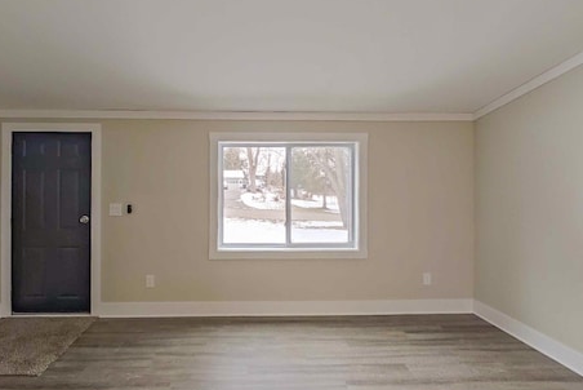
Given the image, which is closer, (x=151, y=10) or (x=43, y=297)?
(x=151, y=10)

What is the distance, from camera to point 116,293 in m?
4.53

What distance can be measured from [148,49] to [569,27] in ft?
8.44

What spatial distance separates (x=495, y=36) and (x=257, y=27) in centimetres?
148

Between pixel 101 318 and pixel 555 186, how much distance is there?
4.26 meters

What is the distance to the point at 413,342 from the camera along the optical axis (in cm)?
395

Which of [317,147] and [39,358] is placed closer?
[39,358]

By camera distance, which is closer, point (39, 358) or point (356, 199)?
point (39, 358)

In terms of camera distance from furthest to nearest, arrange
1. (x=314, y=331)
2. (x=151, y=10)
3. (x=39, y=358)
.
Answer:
1. (x=314, y=331)
2. (x=39, y=358)
3. (x=151, y=10)

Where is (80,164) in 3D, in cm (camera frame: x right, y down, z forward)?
(-221, -32, 450)

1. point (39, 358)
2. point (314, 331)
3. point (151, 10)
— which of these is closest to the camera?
point (151, 10)

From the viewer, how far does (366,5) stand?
7.75 ft

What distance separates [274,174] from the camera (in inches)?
191

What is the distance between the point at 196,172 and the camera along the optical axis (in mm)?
4616

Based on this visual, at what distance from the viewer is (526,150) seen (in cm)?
400

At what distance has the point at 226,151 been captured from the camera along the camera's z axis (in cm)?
479

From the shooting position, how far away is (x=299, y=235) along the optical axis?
4.89 m

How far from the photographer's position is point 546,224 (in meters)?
3.77

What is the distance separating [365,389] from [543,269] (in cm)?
186

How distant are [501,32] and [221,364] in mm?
2927

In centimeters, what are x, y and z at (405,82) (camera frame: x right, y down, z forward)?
(92, -93, 373)

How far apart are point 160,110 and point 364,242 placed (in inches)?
99.8

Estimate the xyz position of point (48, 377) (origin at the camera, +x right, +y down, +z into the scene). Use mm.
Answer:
(-1706, 1279, 3027)
